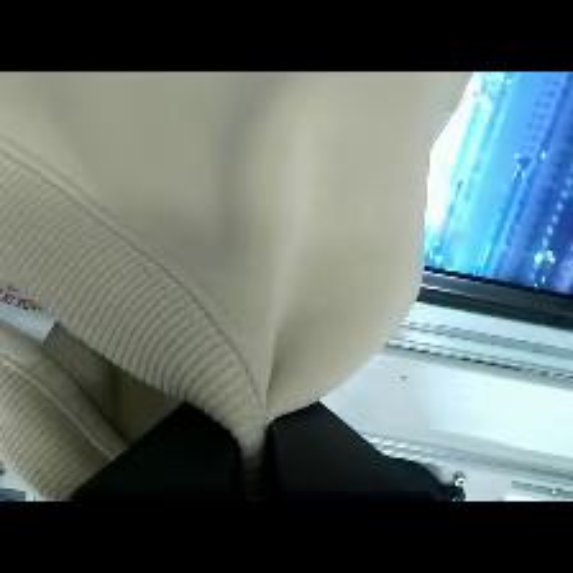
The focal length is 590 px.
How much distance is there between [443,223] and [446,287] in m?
0.051

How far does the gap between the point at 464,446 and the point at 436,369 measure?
7.7 cm

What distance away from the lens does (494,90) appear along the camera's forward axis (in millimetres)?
366

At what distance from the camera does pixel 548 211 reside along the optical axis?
1.308 ft

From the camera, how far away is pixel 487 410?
0.471 metres

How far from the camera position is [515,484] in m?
0.485

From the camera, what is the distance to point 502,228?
408mm

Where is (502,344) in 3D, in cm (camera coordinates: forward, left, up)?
(44.9, -19.5, -2.2)

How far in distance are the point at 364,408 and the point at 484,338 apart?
4.24 inches

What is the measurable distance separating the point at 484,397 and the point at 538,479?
0.089 metres

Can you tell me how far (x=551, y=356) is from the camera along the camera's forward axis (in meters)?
0.450

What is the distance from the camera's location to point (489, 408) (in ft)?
1.540

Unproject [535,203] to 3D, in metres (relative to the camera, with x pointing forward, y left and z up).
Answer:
(0.397, -0.194, 0.076)

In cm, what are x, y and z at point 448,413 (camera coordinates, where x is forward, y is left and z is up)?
(47.5, -16.2, -7.9)

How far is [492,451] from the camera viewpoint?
484 mm

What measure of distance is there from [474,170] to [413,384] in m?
0.172

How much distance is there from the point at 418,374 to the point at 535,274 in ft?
0.370

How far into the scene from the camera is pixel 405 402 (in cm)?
47.4
